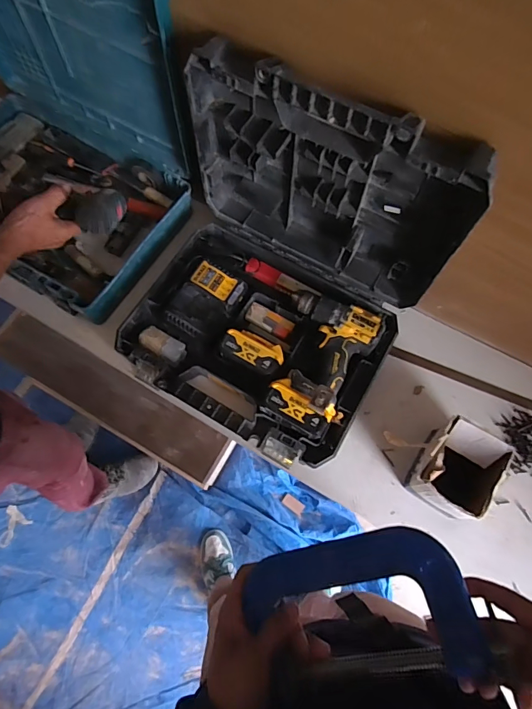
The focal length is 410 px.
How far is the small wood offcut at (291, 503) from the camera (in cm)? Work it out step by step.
Endpoints: (283, 497), (303, 512)
Actual span ≈ 8.4 cm
Span in pixels = √((303 − 283)² + (512 − 497)²) = 25 px
Distance from the camera = focal length × actual span ÷ span in pixels = 410 × 8.4 ÷ 25 = 137.8 cm
